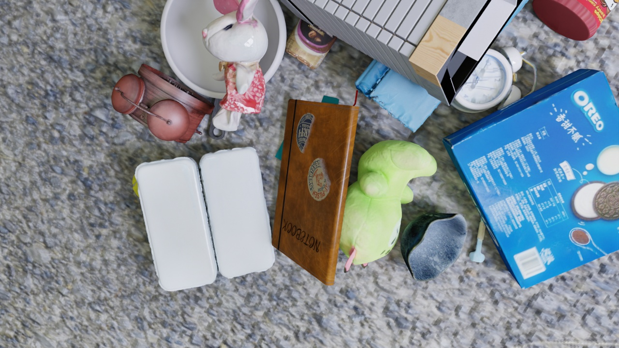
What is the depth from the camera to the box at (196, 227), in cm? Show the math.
Edge pixels: (183, 157), (206, 285)
True span across the view ≈ 20.2 cm
Span in pixels = √((206 - 183)² + (285 - 157)²) = 130 px
Focal length ≈ 440 px
Depth = focal length × true span / span in pixels = 440 × 20.2 / 130 = 68.4 cm
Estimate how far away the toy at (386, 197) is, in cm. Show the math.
Edge pixels: (415, 143), (344, 271)
True span across the view ≈ 20.3 cm
Span in pixels = √((415 - 344)² + (271 - 143)²) = 146 px
Depth = focal length × true span / span in pixels = 440 × 20.3 / 146 = 61.2 cm
